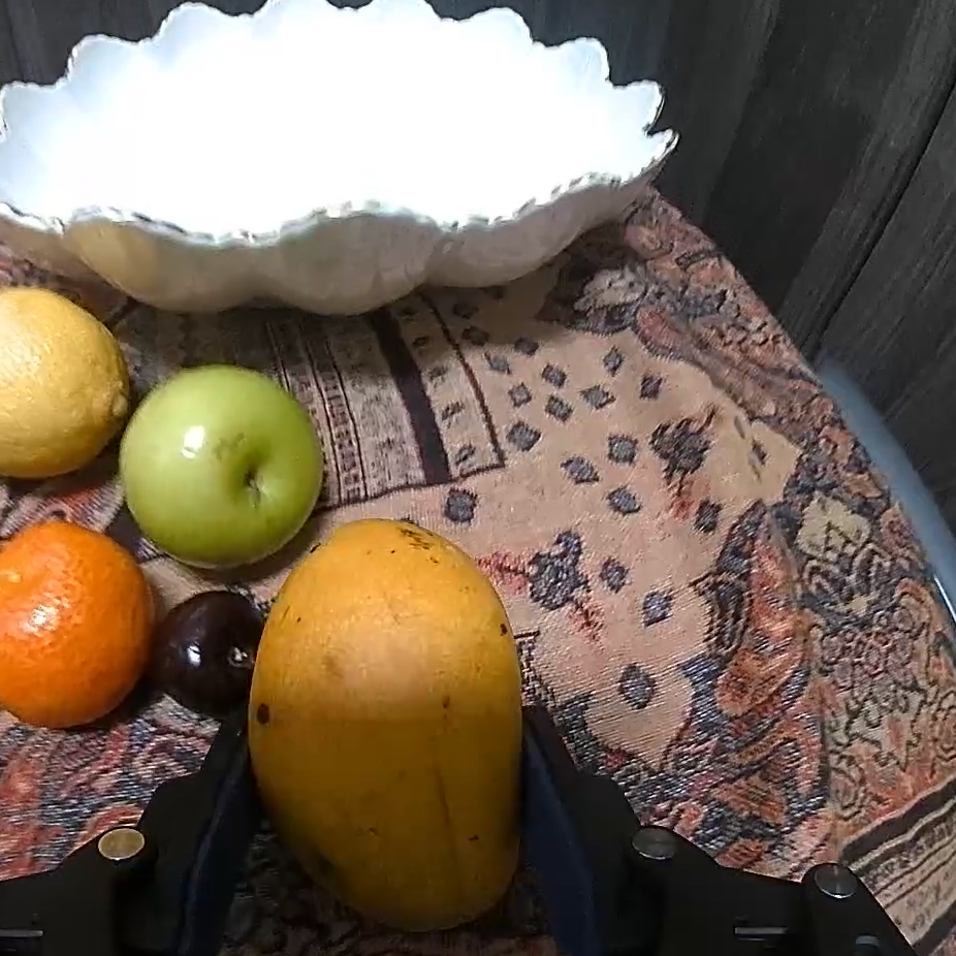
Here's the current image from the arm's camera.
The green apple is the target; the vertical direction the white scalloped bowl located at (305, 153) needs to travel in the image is down.
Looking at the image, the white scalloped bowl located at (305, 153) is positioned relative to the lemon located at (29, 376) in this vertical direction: up.
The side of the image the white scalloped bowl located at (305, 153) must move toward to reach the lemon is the left.
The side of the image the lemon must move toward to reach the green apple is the right.
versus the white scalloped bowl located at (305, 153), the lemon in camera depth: closer
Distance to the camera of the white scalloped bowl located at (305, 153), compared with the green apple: farther.
